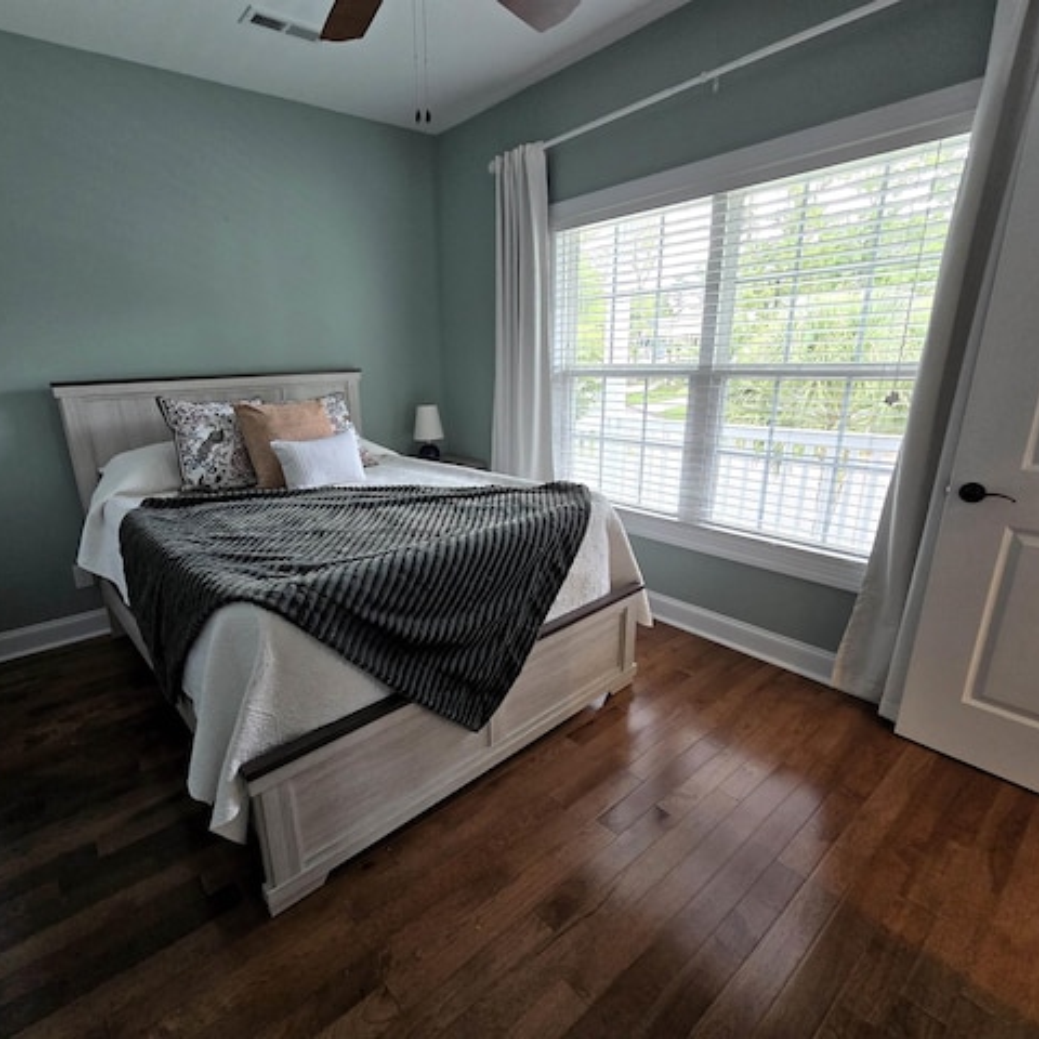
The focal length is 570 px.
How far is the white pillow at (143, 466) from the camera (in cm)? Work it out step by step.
Edges: (99, 473), (178, 465)
True span: about 35.1 cm
Span in pixels = sqrt((178 - 99)^2 + (473 - 465)^2) = 79 px
Depth = focal length * true span / span in pixels = 570 * 35.1 / 79 = 253.3 cm
